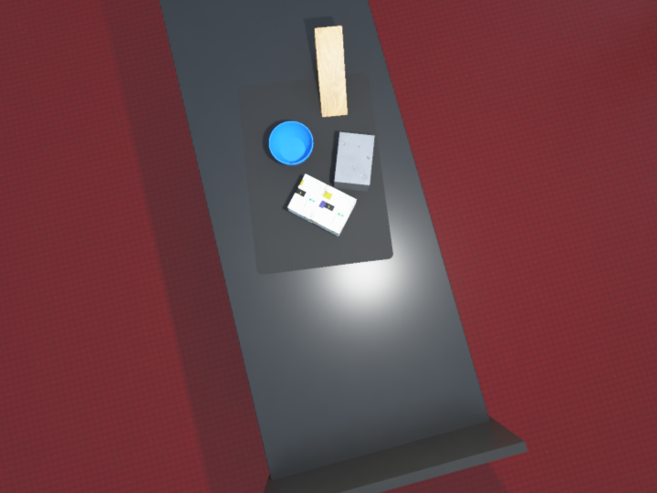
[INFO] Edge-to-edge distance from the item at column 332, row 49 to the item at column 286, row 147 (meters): 0.07
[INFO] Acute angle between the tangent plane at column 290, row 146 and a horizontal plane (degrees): 0
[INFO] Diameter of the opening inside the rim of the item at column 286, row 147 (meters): 0.10
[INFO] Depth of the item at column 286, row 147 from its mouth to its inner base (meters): 0.05
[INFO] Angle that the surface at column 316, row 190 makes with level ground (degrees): 0
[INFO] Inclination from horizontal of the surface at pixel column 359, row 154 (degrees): 0
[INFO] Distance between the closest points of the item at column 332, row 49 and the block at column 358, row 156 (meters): 0.07
